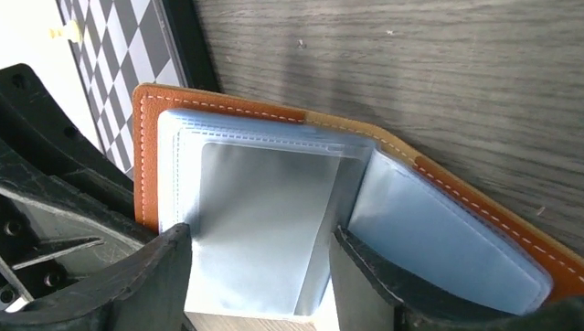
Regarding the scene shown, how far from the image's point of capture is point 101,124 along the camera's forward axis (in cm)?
43.3

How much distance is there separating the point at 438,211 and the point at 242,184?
0.062 metres

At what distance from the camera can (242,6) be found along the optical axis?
188 millimetres

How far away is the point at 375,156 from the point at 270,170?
0.112ft

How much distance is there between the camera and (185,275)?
0.139 meters

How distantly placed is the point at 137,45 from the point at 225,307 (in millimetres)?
186

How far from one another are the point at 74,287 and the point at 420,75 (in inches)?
4.28

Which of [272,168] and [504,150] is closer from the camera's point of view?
[504,150]

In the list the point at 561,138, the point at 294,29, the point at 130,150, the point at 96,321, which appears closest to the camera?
the point at 96,321

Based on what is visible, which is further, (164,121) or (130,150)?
(130,150)

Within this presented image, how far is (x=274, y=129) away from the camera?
127 mm

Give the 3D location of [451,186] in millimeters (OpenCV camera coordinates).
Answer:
(45, 6, 115)

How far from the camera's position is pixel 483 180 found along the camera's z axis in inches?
4.45

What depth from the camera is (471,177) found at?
4.56 inches

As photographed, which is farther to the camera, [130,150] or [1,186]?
[130,150]

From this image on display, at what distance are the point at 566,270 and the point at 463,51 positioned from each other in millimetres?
60

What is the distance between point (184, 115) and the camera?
0.128 m

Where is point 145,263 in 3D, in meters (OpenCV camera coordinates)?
(-0.038, 0.025, 0.098)

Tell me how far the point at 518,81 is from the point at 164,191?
0.112 metres

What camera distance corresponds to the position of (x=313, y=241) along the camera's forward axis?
146mm

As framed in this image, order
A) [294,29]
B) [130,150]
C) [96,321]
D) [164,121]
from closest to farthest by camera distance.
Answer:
[96,321], [164,121], [294,29], [130,150]

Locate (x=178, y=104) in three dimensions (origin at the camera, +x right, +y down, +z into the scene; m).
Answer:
(-0.038, -0.020, 0.132)

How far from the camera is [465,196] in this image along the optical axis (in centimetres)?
11.1
